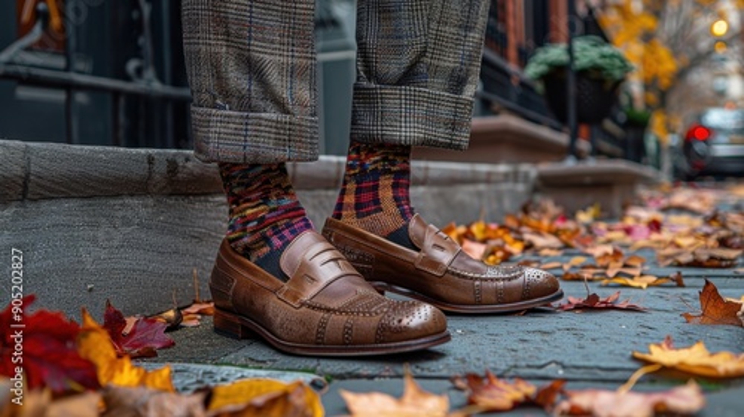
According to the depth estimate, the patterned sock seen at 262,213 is 4.8 ft from the camera.
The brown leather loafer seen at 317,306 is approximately 0.4 ft in width.
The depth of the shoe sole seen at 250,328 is 4.8 ft.
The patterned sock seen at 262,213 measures 0.3 ft across.
